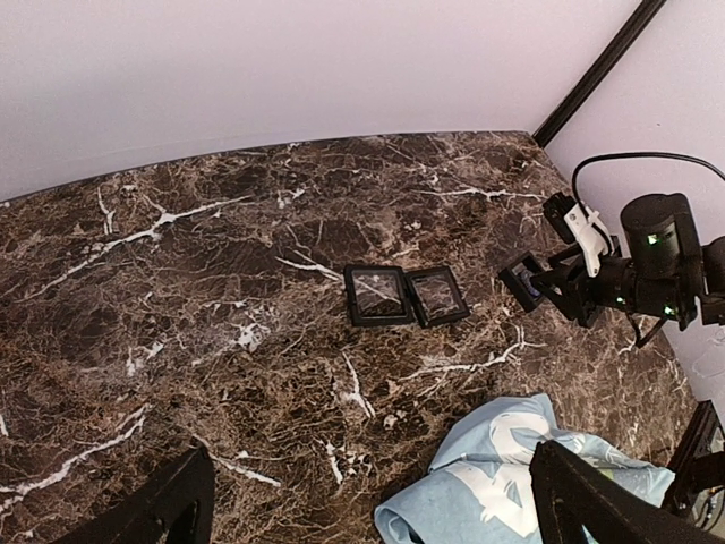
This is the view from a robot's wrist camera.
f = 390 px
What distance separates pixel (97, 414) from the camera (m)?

About 0.273 metres.

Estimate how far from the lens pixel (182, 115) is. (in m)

About 0.397 metres.

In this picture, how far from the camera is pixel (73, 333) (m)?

About 0.298 metres.

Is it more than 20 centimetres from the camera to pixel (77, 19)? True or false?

True.

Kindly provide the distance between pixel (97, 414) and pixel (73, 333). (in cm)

About 8.2 centimetres.

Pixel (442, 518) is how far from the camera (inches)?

About 11.3 inches.

